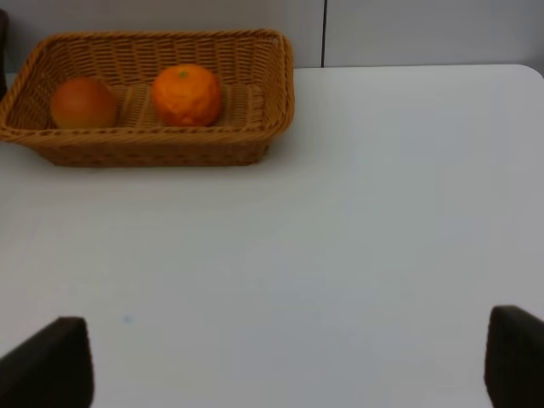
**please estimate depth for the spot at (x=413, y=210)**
50.5 centimeters.

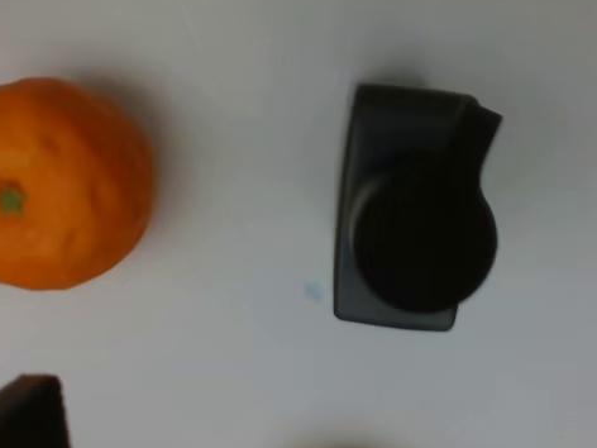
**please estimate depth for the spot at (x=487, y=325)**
31.8 centimeters.

